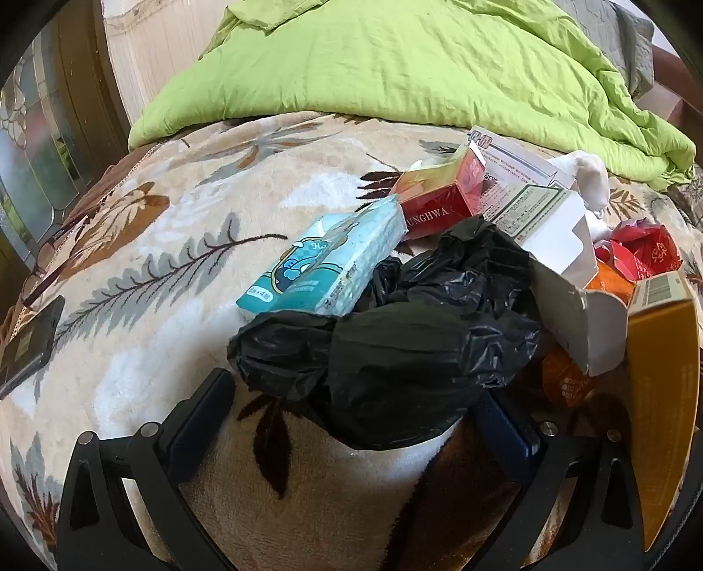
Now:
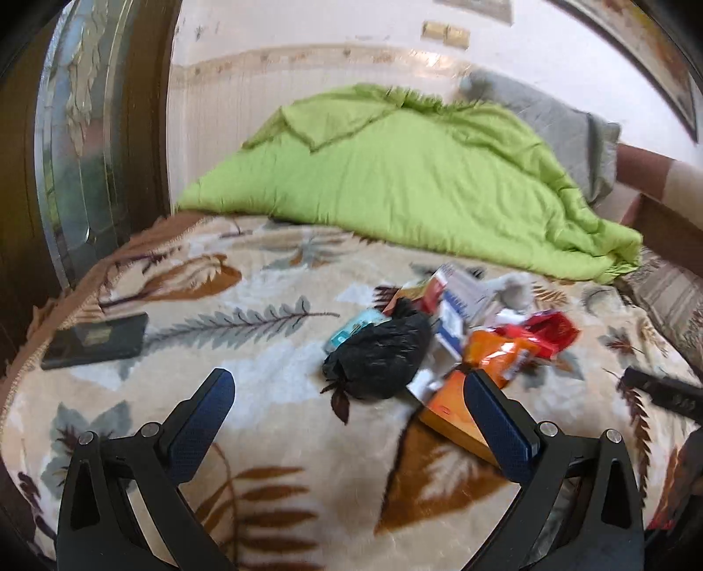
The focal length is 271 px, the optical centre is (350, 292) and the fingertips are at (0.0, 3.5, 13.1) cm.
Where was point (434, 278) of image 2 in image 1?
[467, 150]
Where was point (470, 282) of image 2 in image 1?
[525, 152]
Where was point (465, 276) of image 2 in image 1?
[511, 146]
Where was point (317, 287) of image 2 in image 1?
[255, 190]
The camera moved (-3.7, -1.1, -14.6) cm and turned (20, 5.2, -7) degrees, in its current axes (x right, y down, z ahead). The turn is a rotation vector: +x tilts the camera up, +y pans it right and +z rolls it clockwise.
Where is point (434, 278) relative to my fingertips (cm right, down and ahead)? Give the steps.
Match in image 1: (467, 150)
Lens distortion: too large to triangulate
Estimated depth ≈ 32.3 cm
Right of the camera ≈ 10.4 cm
Down from the camera ≈ -1.8 cm
From the fingertips = (right, down, depth) − fingertips = (10.4, -1.8, 32.3) − (0.0, 3.5, 13.1) = (10.4, -5.3, 19.2) cm
Between the fingers? no
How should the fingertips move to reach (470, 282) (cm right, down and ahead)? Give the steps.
Match in image 1: (525, 152)
Lens distortion: too large to triangulate
Estimated depth ≈ 32.8 cm
Right of the camera ≈ 15.6 cm
Down from the camera ≈ -1.4 cm
From the fingertips = (right, down, depth) − fingertips = (15.6, -1.4, 32.8) − (0.0, 3.5, 13.1) = (15.6, -4.9, 19.7) cm
Between the fingers? no
